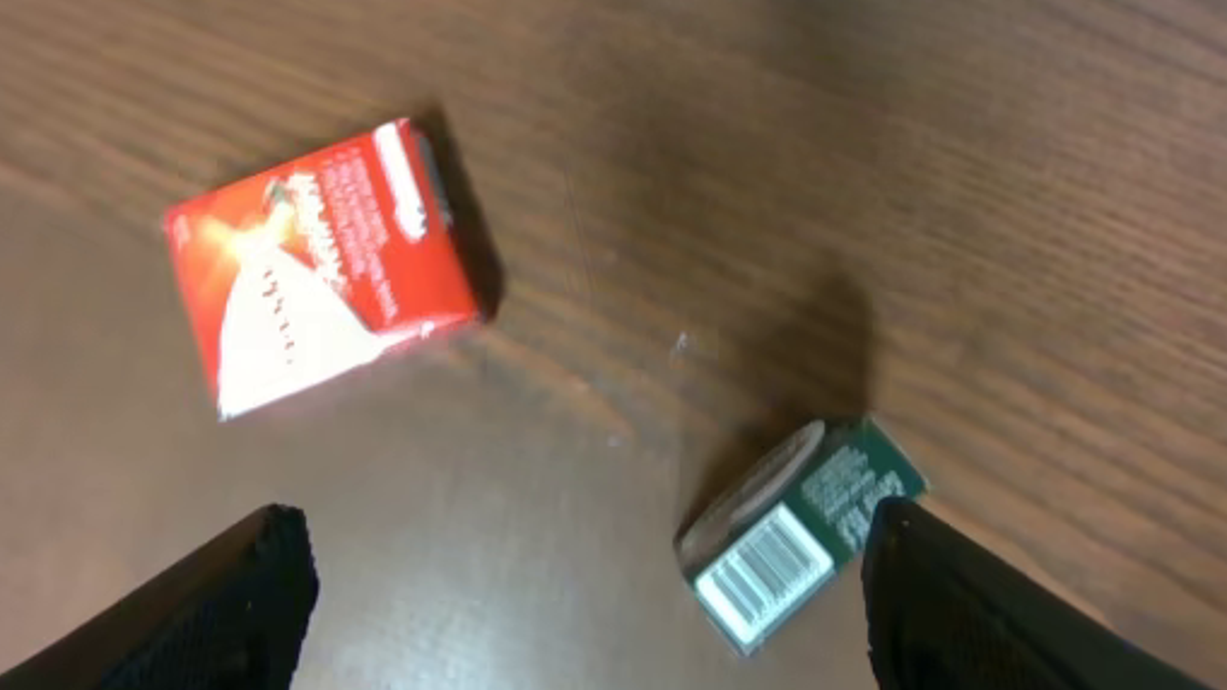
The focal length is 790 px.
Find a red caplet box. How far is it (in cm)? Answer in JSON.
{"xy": [314, 252], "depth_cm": 25.0}
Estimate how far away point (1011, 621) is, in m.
0.065
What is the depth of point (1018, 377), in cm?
25.8
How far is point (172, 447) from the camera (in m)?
0.271
